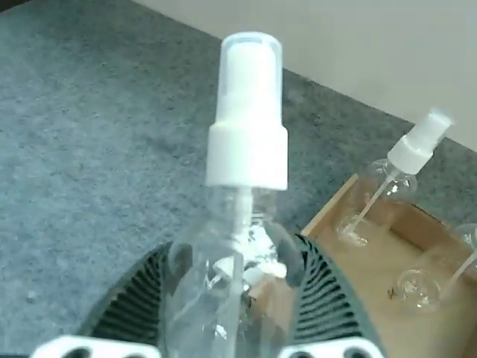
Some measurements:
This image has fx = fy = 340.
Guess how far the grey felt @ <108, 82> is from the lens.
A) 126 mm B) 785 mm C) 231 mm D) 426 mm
D

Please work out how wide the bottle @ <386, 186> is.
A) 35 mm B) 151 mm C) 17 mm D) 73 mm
A

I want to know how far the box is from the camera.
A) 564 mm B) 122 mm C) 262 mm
C

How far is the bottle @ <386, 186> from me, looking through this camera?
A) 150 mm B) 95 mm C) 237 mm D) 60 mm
C

